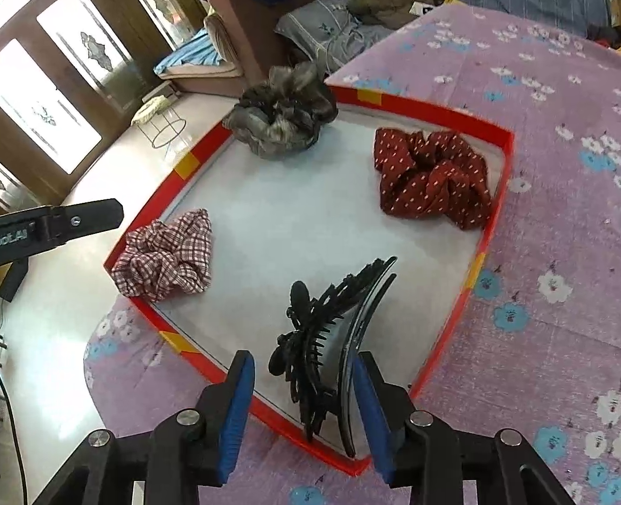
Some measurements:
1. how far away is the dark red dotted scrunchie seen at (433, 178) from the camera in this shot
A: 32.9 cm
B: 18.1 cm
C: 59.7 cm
B
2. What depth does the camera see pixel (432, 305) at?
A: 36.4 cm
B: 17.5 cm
B
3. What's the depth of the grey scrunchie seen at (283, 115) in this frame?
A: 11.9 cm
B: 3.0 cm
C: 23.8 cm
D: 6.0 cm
C
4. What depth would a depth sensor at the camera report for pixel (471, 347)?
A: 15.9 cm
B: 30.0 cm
A
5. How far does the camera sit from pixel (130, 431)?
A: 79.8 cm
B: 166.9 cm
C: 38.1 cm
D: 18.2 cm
D
